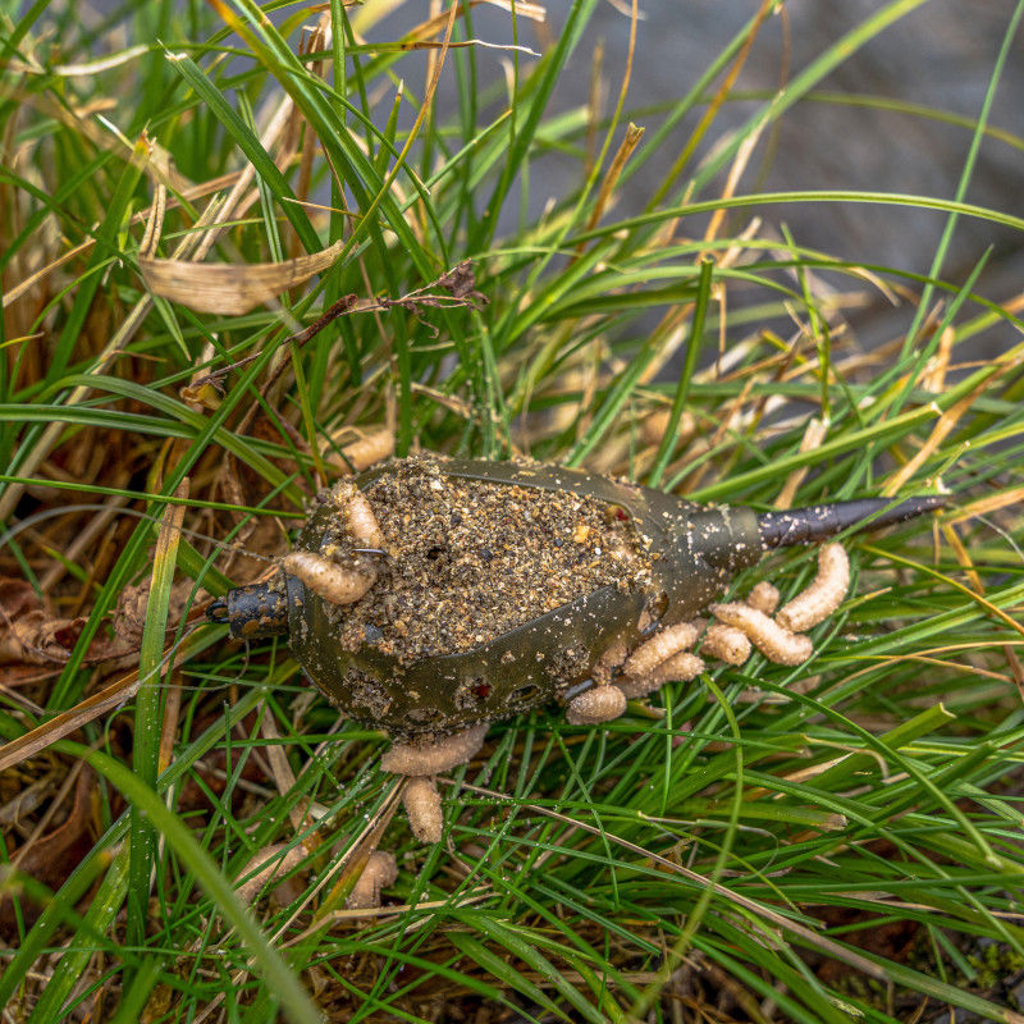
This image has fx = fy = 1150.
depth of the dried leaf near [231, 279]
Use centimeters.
approx. 12.1 cm
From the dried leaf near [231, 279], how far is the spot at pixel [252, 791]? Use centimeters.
approx. 7.1 cm
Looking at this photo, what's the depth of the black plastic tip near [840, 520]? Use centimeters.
approx. 15.6 cm
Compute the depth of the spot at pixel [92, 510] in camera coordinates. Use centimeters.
approx. 16.3 cm
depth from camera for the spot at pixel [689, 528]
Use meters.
approx. 0.146 m
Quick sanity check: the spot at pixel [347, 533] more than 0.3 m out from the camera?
no
